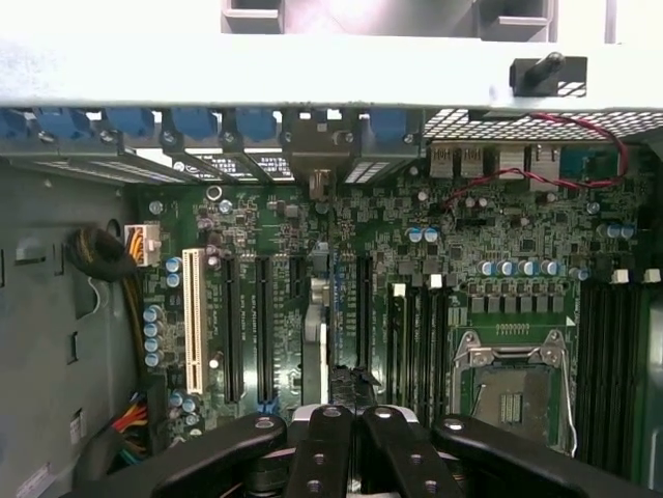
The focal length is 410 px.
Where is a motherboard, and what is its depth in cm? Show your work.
Position in the image: (452, 300)
Endpoints: (144, 320), (582, 302)
Span in the image = √((582 − 144)² + (320 − 302)²) = 438 px
True span ≈ 27.3 cm
Depth = focal length × true span ÷ span in the image = 410 × 27.3 ÷ 438 = 25.6 cm
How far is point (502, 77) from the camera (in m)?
0.100
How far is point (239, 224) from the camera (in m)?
0.248
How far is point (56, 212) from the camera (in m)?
0.180
